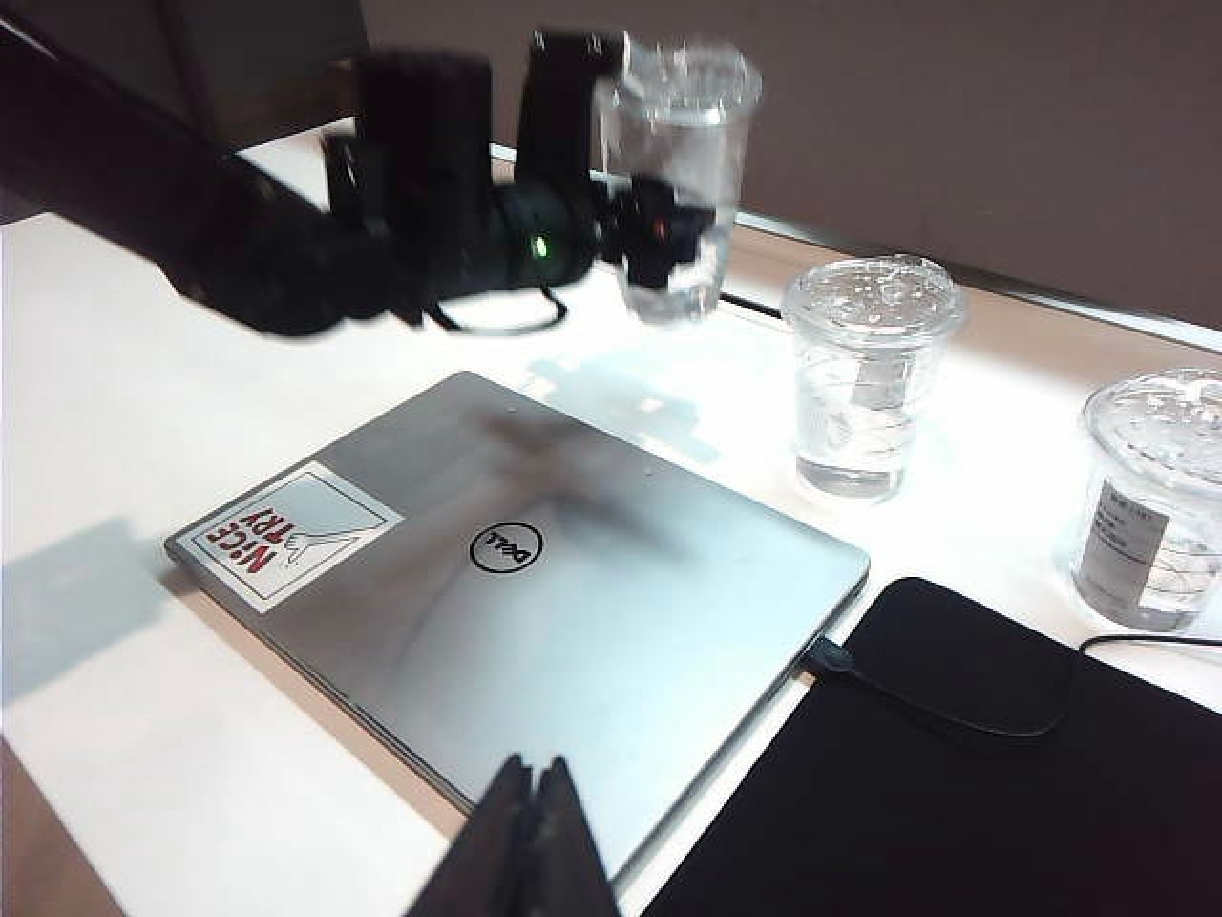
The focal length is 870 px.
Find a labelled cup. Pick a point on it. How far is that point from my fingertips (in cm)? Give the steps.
Where the fingertips would meet: at (540, 794), depth ≈ 9.6 cm
Labelled cup: at (871, 319), depth ≈ 45.4 cm
Forward = object depth − fingertip depth = 45.4 − 9.6 = 35.8 cm
Right of the fingertips ≈ 13.9 cm
Down from the fingertips ≈ -10.8 cm
Straight-line distance = √(forward² + right² + down²) = √(35.8² + 13.9² + (-10.8)²) = 39.9 cm
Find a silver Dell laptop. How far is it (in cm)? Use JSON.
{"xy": [493, 577], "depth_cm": 45.5}
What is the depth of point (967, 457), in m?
0.56
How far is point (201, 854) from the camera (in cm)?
35.9
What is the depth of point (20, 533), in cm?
52.8
